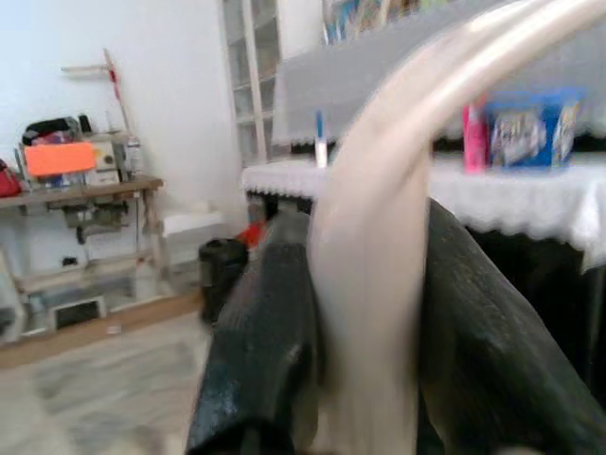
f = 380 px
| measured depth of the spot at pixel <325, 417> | 7.5 centimetres. |
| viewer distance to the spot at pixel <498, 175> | 89.3 centimetres. |
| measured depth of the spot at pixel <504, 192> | 84.1 centimetres. |
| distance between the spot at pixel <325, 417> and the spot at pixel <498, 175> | 95.1 centimetres. |
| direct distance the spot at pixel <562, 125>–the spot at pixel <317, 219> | 98.4 centimetres. |
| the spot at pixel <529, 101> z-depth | 82.7 centimetres. |
